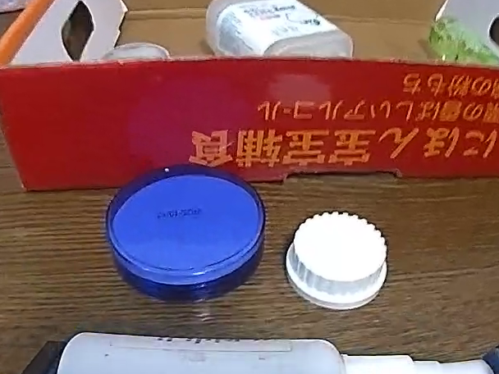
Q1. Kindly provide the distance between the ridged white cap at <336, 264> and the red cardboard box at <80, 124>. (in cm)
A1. 12.2 centimeters

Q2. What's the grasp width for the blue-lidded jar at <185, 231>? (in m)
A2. 0.063 meters

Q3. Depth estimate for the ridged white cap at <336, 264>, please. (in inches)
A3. 7.4 inches

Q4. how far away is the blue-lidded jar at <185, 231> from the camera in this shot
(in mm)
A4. 197 millimeters

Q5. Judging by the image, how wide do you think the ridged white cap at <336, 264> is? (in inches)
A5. 1.5 inches

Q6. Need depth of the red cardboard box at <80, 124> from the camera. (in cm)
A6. 20.5 centimeters

